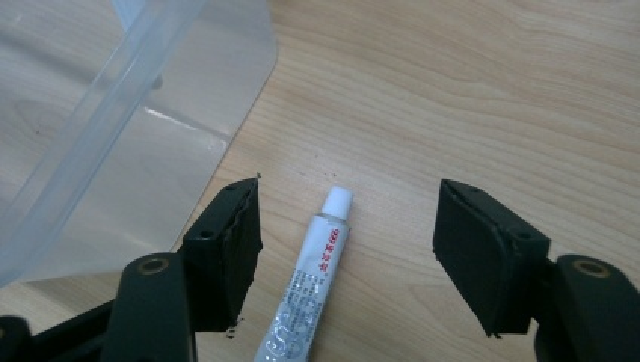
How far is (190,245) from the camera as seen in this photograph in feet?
0.229

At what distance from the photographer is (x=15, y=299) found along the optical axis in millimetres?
186

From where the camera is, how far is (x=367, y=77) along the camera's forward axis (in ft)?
0.684

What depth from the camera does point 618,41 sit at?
0.676ft

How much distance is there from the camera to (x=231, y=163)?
200 mm

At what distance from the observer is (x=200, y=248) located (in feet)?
0.230

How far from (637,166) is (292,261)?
0.676 ft

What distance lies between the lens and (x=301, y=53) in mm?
215

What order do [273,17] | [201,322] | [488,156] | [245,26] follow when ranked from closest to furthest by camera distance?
1. [201,322]
2. [245,26]
3. [488,156]
4. [273,17]

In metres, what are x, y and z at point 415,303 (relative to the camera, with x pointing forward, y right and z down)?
(0.176, 0.052, 0.066)

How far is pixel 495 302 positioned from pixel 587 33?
22.5cm

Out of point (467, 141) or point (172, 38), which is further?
point (467, 141)

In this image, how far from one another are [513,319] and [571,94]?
0.620 feet

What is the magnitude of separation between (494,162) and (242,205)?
0.163 metres

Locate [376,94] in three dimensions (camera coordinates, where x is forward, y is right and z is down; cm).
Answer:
(20.6, 3.6, -5.5)

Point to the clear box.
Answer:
(113, 113)

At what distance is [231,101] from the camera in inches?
7.56

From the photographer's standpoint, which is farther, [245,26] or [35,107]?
[35,107]

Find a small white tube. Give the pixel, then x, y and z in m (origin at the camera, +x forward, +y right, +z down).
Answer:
(311, 288), at (0.163, -0.003, 0.053)
